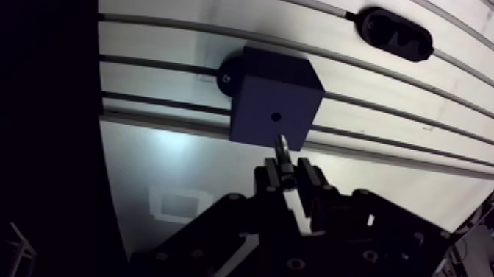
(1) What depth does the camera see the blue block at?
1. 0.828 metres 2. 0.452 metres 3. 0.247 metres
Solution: 3.
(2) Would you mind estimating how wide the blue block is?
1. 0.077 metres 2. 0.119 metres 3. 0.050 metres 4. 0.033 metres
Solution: 1.
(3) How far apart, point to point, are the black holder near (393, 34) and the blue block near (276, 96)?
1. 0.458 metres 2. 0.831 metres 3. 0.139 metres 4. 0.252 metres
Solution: 3.
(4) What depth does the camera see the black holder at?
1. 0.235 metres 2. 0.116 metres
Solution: 1.
